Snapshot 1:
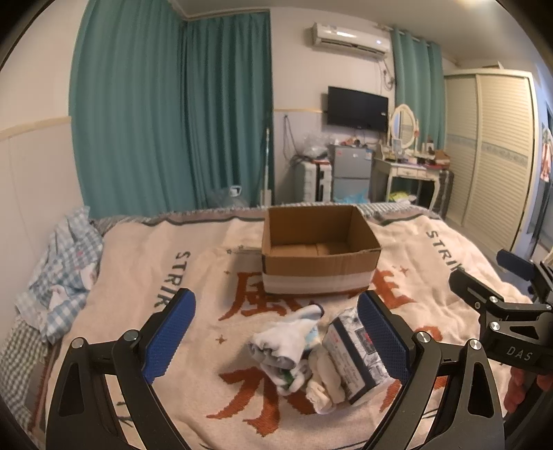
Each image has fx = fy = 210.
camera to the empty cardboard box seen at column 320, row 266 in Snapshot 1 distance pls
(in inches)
13.9 inches
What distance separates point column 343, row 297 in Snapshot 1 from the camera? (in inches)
15.6 inches
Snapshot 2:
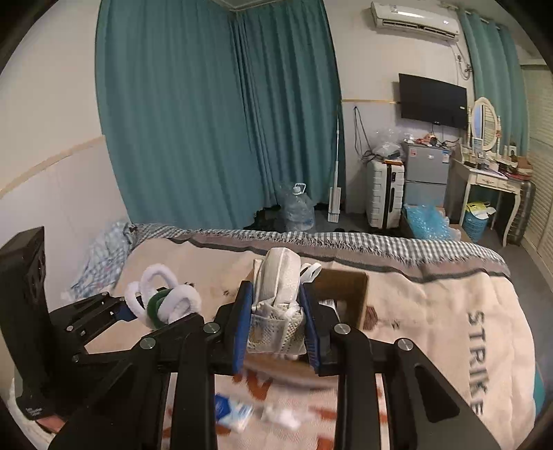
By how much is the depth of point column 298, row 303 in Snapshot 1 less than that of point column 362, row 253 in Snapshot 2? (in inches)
5.2 inches
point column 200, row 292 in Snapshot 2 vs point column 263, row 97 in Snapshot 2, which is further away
point column 263, row 97 in Snapshot 2
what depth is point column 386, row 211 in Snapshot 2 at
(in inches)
63.2 inches
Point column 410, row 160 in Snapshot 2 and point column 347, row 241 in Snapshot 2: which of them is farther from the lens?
point column 410, row 160 in Snapshot 2
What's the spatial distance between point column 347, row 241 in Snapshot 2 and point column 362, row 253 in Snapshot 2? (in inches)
2.4 inches
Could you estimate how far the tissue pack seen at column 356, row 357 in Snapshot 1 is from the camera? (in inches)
7.9 inches
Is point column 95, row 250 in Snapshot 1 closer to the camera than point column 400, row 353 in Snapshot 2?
no
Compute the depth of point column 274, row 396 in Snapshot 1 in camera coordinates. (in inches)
9.4 inches
